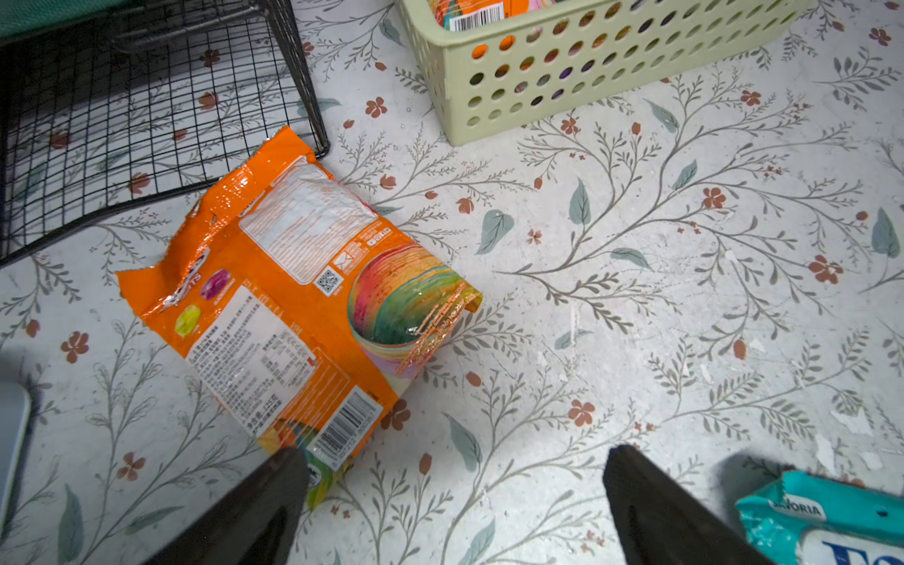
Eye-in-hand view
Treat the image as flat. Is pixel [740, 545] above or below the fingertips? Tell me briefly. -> Pixel [740, 545] appears below the fingertips in the image.
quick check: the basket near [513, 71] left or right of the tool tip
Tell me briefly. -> Right, that's it.
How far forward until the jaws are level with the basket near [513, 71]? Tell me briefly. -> Close to 14.5 centimetres.
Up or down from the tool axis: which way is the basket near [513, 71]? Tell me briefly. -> It's up.
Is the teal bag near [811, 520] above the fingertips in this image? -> No.
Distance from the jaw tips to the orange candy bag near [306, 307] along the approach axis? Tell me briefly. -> Roughly 8.0 centimetres.
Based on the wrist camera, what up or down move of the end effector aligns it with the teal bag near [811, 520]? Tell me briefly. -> You need 7.5 centimetres down.
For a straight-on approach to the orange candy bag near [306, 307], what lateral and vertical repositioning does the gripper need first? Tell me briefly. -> 7.6 centimetres to the left and 0.2 centimetres up, roughly.
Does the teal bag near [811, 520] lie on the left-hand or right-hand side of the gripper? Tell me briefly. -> For the teal bag near [811, 520], it's right.
